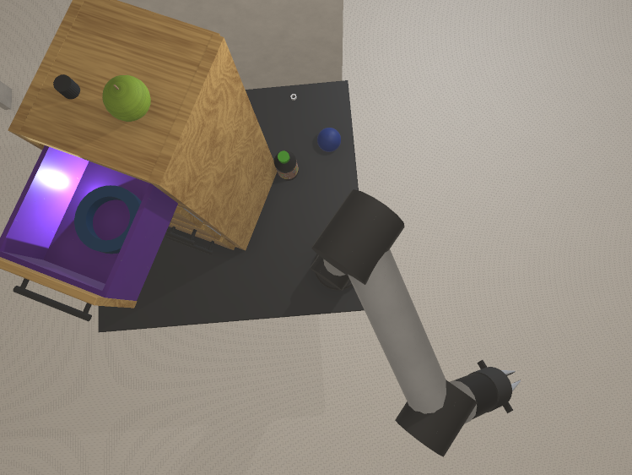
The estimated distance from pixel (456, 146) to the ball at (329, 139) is 101 cm.
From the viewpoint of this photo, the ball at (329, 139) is 134 cm away.
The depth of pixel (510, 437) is 196 cm.
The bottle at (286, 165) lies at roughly 130 cm from the camera.
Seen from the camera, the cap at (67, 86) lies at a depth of 71 cm.
